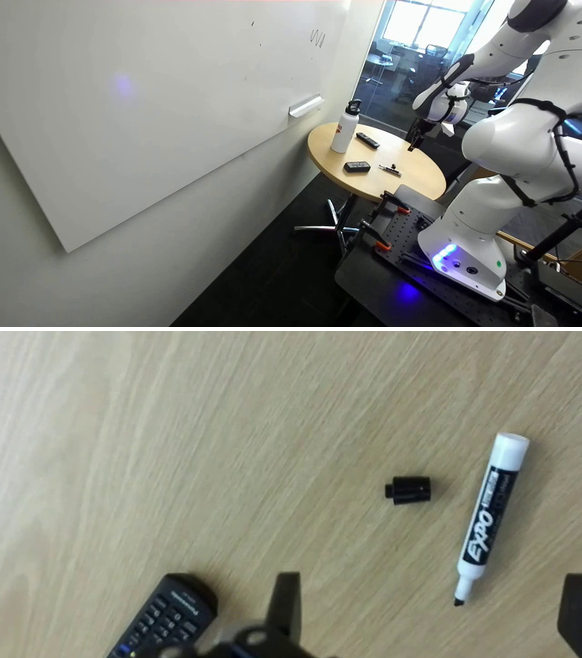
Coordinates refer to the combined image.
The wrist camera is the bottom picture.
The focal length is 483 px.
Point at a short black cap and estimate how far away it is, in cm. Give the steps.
Position in the image: (409, 490)
Edges: (384, 490), (431, 490)
Size in the image = 431 - 384 = 47 px
True size ~ 2.9 cm
Distance from the camera = focal length * true size / size in the image = 483 * 2.9 / 47 = 29.8 cm
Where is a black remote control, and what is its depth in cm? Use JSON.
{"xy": [153, 628], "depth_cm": 39.0}
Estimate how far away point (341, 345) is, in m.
0.29
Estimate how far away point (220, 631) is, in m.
0.41
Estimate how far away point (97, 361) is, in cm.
34.2
